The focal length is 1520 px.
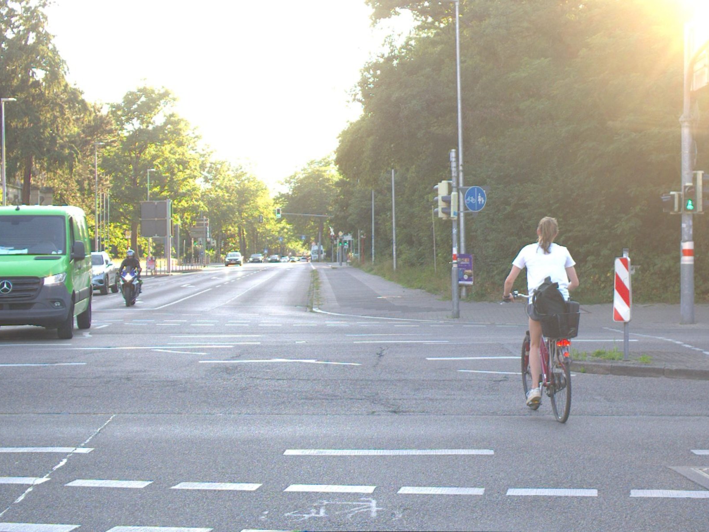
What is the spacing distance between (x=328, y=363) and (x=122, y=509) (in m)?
10.5

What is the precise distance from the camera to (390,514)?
29.0 ft

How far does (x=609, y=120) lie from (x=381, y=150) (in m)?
13.1

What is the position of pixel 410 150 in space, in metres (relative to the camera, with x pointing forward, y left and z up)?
(50.60, -1.85, 3.81)

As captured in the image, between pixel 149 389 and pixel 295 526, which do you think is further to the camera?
pixel 149 389

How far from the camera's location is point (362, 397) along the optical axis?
51.0 ft

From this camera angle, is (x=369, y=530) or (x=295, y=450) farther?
(x=295, y=450)

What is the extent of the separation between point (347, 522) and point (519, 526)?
98 centimetres

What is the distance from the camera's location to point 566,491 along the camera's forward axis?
31.6 ft

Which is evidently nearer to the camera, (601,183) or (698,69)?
(698,69)

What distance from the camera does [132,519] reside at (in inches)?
342

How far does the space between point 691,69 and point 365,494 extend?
28.4 m

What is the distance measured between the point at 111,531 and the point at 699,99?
31382mm

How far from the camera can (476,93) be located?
155 feet

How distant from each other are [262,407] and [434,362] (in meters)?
5.46

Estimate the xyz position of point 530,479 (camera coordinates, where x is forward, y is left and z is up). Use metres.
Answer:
(10.06, -1.16, -1.40)

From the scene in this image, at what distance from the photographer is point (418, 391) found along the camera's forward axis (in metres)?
16.3

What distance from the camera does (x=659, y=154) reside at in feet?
128

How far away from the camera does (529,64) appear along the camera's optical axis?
1888 inches

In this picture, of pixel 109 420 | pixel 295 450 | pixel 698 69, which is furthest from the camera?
pixel 698 69

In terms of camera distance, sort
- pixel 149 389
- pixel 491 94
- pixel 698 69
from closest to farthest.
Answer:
1. pixel 149 389
2. pixel 698 69
3. pixel 491 94

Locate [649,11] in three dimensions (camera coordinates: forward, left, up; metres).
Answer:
(37.32, -7.27, 6.22)

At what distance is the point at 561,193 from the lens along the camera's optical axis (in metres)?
40.8
